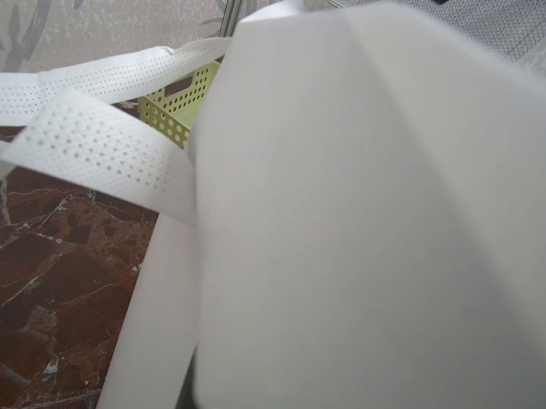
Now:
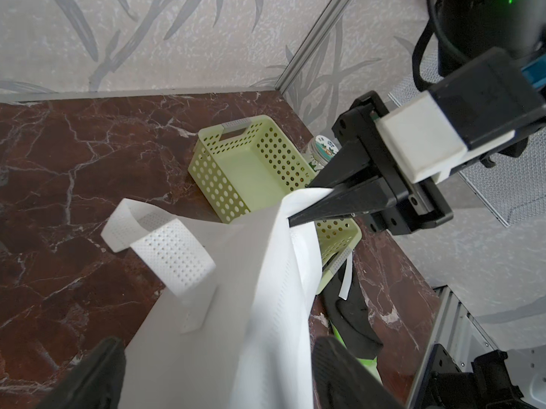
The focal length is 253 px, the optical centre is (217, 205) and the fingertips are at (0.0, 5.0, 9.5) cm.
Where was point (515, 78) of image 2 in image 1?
out of view
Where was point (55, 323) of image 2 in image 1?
[14, 334]
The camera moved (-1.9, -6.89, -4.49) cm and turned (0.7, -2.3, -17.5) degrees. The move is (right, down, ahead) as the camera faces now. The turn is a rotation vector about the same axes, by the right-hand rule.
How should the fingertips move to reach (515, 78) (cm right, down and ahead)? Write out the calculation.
Same point in image 1: out of view, so can't triangulate
Estimated depth ≈ 9.7 cm
Right of the camera ≈ 11.5 cm
Down from the camera ≈ -4.6 cm
Offset = (right, down, depth) − fingertips = (11.5, -4.6, 9.7) − (0.0, 5.0, 9.5) = (11.5, -9.6, 0.2) cm
Between the fingers? no
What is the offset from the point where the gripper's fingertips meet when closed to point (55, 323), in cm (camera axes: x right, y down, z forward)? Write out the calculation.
Same point in image 1: (14, 334)
Lens distortion: small
Without the rotation = (14, 334) rotated by (-0.7, 2.3, 17.5) degrees = (1, 270)
Parallax in x = 1 − 55 = -54 px
Pixels from centre = 1 − 217 = -216 px
Depth = (focal length × move right − pixels from centre × move ahead) / parallax = (253 × (-1.9) − (-216) × (-4.49)) / (-54) = (-480.7 − 969.84) / (-54) = -1450.54 / (-54) = 26.9 cm
Right of the camera ≈ -17.3 cm
Down from the camera ≈ 11.7 cm
Offset = (right, down, depth) − fingertips = (-17.3, 11.7, 26.9) − (0.0, 5.0, 9.5) = (-17.3, 6.7, 17.4) cm
Between the fingers? no
